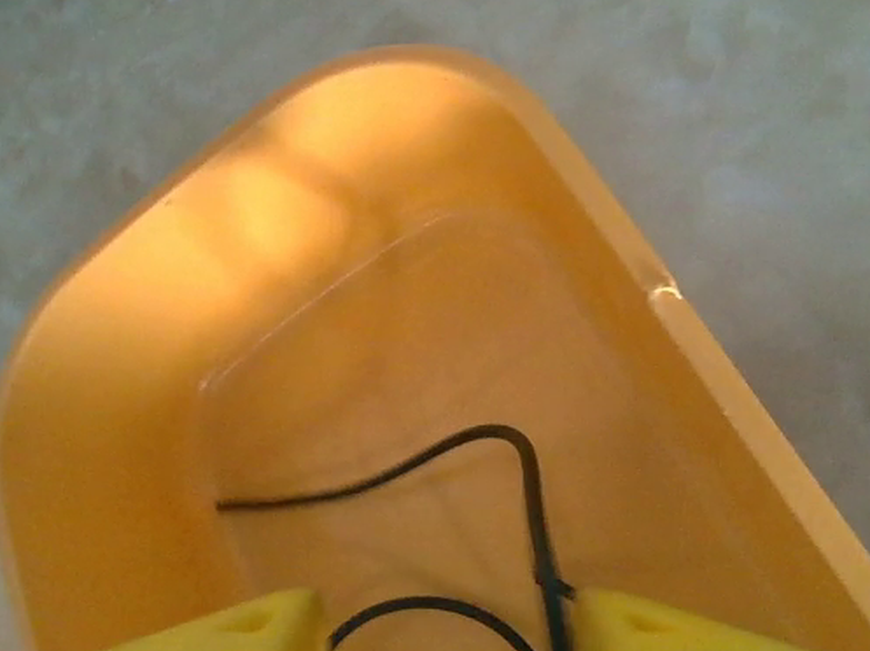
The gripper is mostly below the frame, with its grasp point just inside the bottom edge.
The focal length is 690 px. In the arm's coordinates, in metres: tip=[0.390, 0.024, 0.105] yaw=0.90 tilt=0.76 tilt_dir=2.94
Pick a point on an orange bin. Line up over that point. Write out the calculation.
Orange bin: pixel (396, 263)
Spot straight below the gripper: (588, 571)
Offset right in the image ≈ -0.053 m
Offset up in the image ≈ 0.089 m
Image right, in the arm's axes = (cos(yaw), sin(yaw)) = (cos(0.90), sin(0.90)) = (0.622, 0.783)
Image up, in the arm's axes = (-sin(yaw), cos(yaw)) = (-0.783, 0.622)
Move = offset right × image right + offset up × image up = -0.053 × (0.622, 0.783) + 0.089 × (-0.783, 0.622) = (-0.103, 0.014) m
Goal = tip + move = (0.390, 0.024) + (-0.103, 0.014) = (0.287, 0.038) m
Distance to move = √((-0.103)² + 0.014²) = 0.104 m
Lined up already (within 0.02 m)? 0.104 ≥ 0.02, so no
